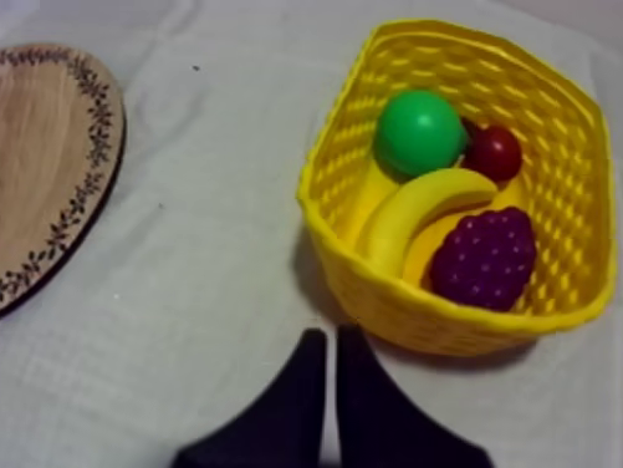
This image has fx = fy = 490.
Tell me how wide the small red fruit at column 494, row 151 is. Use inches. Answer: 1.7 inches
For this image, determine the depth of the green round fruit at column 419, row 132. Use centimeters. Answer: 33.7 centimeters
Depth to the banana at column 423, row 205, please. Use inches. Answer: 12.7 inches
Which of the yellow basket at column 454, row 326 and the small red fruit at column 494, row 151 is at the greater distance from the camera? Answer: the small red fruit
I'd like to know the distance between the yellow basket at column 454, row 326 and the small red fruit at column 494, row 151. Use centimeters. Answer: 17.9 centimeters
